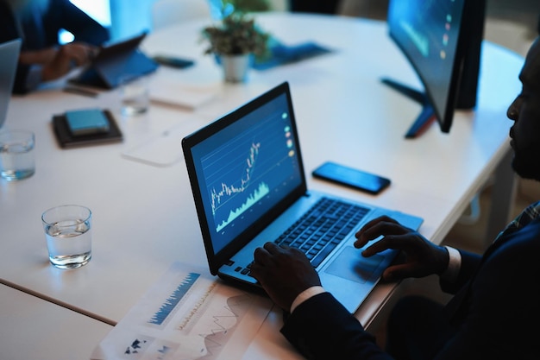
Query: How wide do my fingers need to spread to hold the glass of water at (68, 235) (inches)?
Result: My estimate is 2.6 in.
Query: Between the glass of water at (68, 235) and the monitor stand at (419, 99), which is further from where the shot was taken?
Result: the monitor stand
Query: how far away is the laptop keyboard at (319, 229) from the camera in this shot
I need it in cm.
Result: That's 148.5 cm.
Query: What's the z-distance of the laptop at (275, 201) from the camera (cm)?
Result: It's about 150.8 cm away.
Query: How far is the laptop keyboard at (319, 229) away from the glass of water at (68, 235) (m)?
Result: Roughly 0.380 m in a straight line.
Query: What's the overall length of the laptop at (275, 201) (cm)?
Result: It's about 35.2 cm long.
